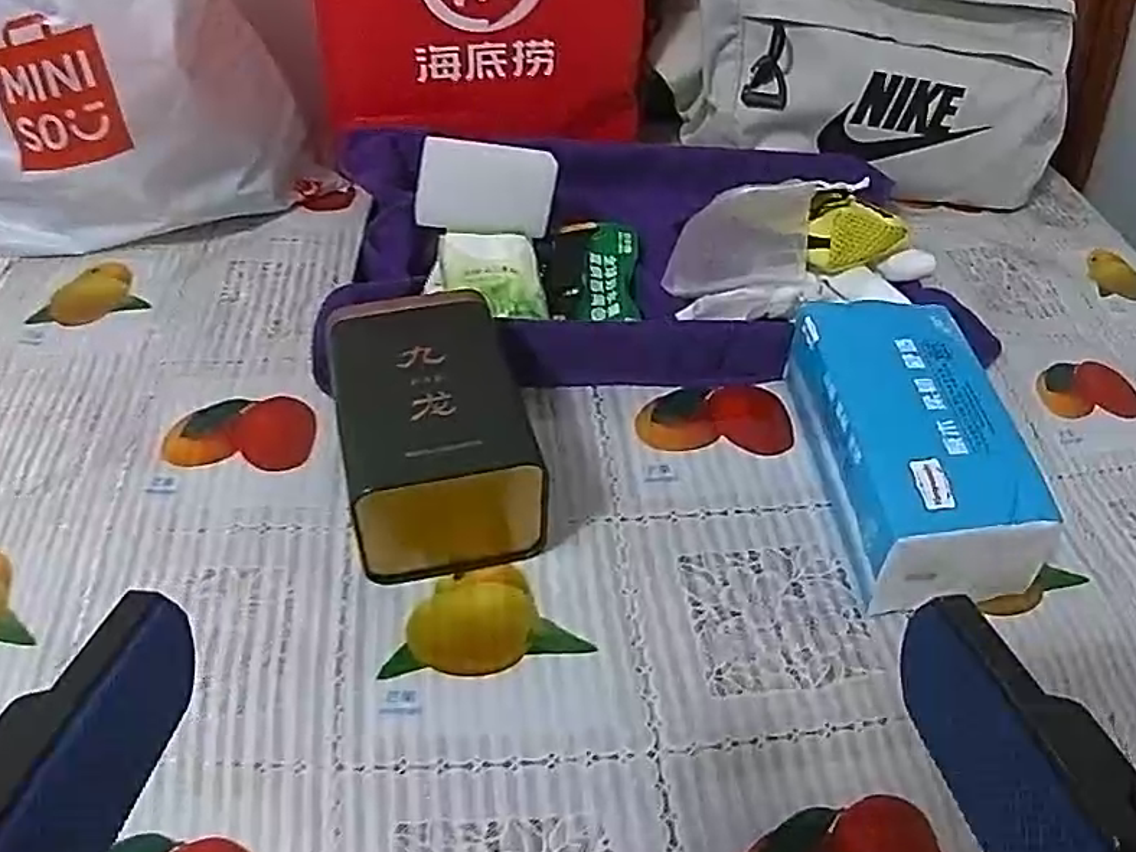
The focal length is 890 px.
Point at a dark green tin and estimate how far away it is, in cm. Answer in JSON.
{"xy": [441, 427], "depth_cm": 36.2}
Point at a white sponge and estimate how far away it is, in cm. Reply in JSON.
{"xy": [487, 185], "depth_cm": 53.4}
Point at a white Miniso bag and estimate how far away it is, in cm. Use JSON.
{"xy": [88, 45], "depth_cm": 44.7}
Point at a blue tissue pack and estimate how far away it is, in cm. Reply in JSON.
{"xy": [917, 449], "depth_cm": 36.2}
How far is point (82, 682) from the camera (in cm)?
8.5
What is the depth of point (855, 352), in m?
0.41
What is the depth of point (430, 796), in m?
0.30
